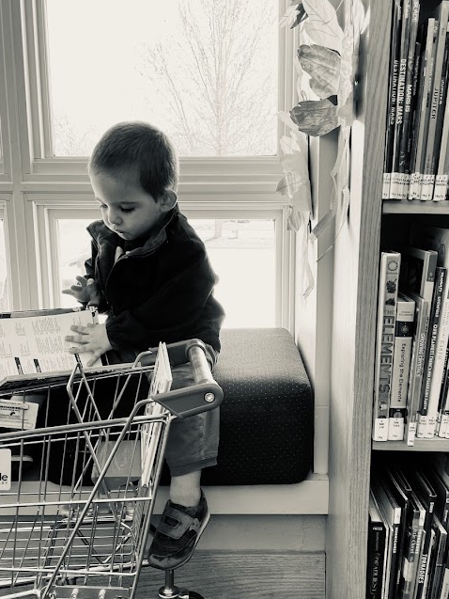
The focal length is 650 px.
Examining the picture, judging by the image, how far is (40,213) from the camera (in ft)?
6.84

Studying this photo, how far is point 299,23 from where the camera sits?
1.63 meters

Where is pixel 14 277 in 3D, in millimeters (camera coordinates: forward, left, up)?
(2111, 672, 68)

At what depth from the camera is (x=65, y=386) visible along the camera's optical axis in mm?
1443

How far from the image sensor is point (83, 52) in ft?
6.68

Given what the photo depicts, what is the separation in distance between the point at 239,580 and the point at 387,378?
75 centimetres

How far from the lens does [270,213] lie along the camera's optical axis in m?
2.07

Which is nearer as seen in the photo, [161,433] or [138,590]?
[161,433]

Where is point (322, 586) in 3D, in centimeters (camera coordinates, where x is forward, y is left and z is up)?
(165, -25, -74)

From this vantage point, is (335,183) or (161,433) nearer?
(161,433)

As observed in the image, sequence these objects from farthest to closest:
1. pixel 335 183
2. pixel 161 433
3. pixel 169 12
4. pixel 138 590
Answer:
pixel 169 12
pixel 138 590
pixel 335 183
pixel 161 433

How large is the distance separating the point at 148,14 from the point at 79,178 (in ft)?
1.78

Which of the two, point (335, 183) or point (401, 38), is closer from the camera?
point (401, 38)

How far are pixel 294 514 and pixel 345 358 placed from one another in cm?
50

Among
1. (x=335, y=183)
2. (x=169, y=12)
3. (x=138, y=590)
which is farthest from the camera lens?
(x=169, y=12)

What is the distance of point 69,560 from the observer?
1221 millimetres

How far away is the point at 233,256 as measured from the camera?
2.11m

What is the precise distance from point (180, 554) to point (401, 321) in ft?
2.22

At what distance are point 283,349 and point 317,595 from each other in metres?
0.65

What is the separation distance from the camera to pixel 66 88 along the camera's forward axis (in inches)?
80.8

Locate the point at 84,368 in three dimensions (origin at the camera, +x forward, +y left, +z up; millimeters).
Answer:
(1383, 296, -145)

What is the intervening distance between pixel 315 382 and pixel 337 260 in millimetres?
314

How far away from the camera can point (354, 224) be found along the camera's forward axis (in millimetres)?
1247
